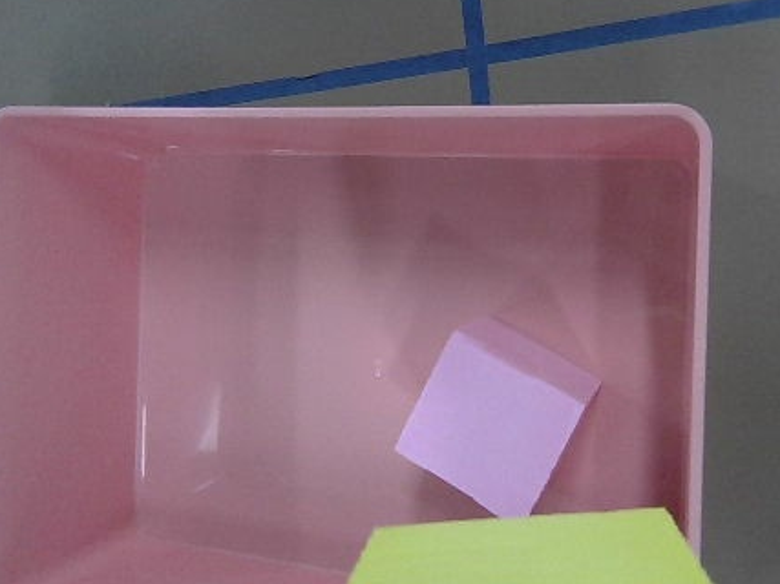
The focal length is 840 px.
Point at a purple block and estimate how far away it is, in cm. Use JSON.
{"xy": [497, 413], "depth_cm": 35.7}
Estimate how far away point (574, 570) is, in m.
0.124
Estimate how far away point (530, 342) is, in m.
0.411
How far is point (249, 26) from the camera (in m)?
0.466
